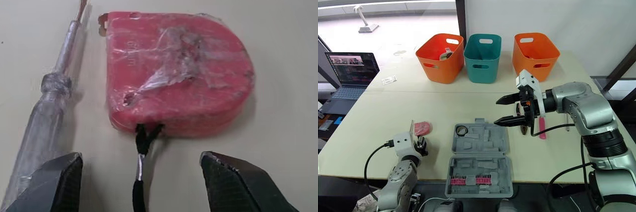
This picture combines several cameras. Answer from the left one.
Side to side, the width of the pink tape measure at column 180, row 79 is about 0.058 metres.
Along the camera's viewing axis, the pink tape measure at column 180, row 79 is 0.112 metres out.
